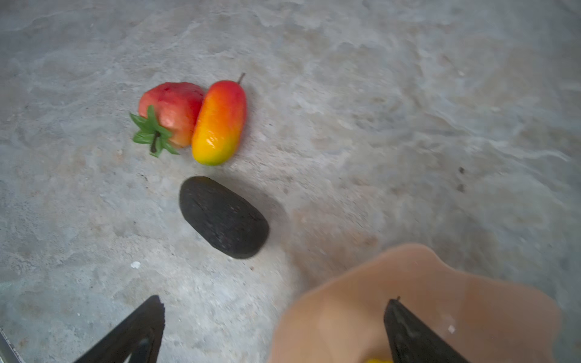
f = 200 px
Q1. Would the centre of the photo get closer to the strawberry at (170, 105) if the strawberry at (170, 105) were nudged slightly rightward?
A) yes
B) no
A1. A

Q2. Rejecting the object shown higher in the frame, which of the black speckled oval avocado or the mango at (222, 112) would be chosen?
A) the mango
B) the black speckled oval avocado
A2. B

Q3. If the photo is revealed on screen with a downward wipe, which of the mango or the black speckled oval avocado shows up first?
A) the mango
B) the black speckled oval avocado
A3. A

